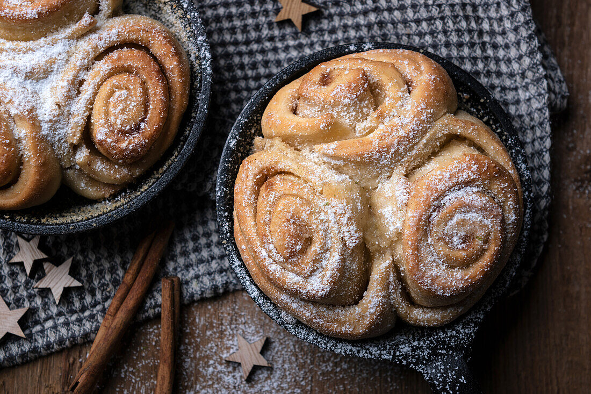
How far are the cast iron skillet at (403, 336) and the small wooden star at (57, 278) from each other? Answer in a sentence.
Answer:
The small wooden star at (57, 278) lies at a distance from the cast iron skillet at (403, 336) of about 0.192 m.
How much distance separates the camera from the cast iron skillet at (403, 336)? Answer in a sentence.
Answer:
The distance between the lens and the cast iron skillet at (403, 336) is 0.326 m.
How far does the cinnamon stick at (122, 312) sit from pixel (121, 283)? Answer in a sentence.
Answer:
The direct distance between pixel (121, 283) and the cinnamon stick at (122, 312) works out to 0.018 m.
